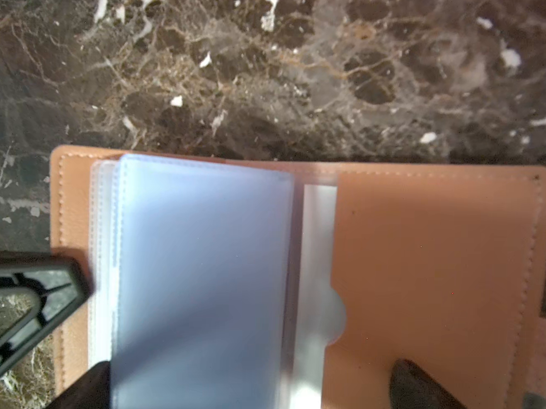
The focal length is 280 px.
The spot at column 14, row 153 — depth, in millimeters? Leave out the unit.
159
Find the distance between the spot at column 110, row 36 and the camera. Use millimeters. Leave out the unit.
135
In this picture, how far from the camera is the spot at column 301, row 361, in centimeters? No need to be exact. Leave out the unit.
11
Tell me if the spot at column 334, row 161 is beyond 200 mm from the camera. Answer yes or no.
No
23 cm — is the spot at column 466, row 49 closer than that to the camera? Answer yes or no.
Yes
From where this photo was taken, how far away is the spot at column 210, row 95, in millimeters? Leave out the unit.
120
